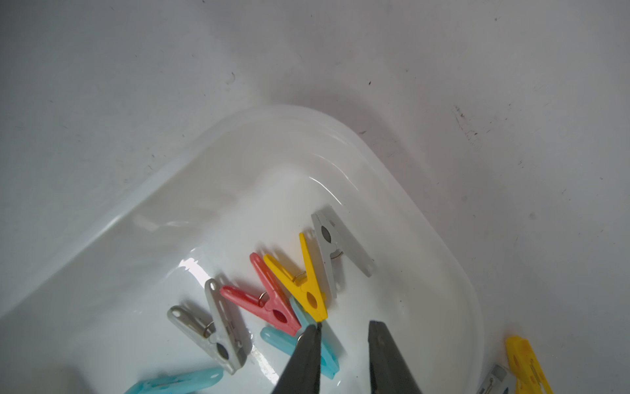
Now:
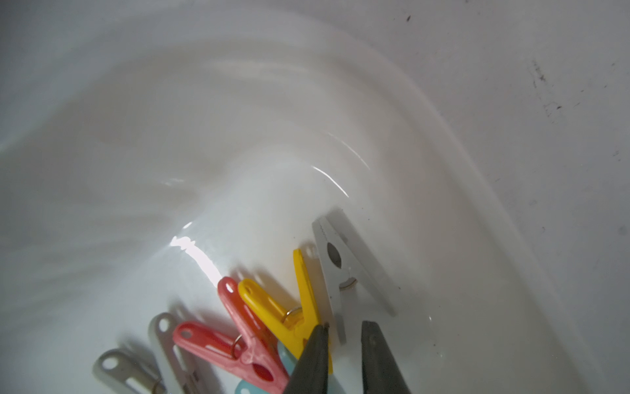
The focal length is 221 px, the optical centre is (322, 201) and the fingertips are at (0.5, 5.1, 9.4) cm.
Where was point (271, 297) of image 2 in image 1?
[283, 267]
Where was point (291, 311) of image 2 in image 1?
[298, 275]
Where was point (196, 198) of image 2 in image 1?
[234, 200]
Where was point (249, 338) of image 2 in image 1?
[271, 292]
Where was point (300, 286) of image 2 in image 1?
[303, 255]
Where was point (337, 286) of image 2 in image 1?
[328, 255]
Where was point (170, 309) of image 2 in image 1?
[215, 277]
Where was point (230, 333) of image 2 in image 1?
[255, 294]
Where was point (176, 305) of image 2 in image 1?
[219, 274]
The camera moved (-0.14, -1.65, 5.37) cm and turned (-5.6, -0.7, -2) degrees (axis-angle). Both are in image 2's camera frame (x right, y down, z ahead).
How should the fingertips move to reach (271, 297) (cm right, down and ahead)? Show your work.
Match in image 1: (283, 267)
Lens distortion: small
With the camera's turn undone = (283, 267) rotated by (5.6, 0.7, 2) degrees = (285, 243)
Disparity in y = 243 - 297 = -54 px
Pixels from centre = 243 - 201 = 42 px
Depth = (focal length · move down - pixels from centre · move ahead) / disparity = (221 · (-1.65) - 42 · 5.37) / (-54) = (-364.65 - 225.54) / (-54) = -590.19 / (-54) = 10.9 cm
Right of the camera ≈ -2.5 cm
Down from the camera ≈ 4.4 cm
From the fingertips = (right, down, depth) - fingertips = (-2.5, 4.4, 10.9) - (0.5, 5.1, 9.4) = (-3.0, -0.7, 1.5) cm
Would closing now pinch that exact spot? no
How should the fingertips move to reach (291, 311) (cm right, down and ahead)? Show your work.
Match in image 1: (298, 275)
Lens distortion: small
With the camera's turn undone = (298, 275) rotated by (5.6, 0.7, 2) degrees = (299, 251)
Disparity in y = 251 - 311 = -60 px
Pixels from centre = 251 - 201 = 50 px
Depth = (focal length · move down - pixels from centre · move ahead) / disparity = (221 · (-1.65) - 50 · 5.37) / (-60) = (-364.65 - 268.5) / (-60) = -633.15 / (-60) = 10.6 cm
Right of the camera ≈ -1.5 cm
Down from the camera ≈ 4.9 cm
From the fingertips = (right, down, depth) - fingertips = (-1.5, 4.9, 10.6) - (0.5, 5.1, 9.4) = (-2.0, -0.2, 1.2) cm
Would closing now pinch that exact spot? maybe
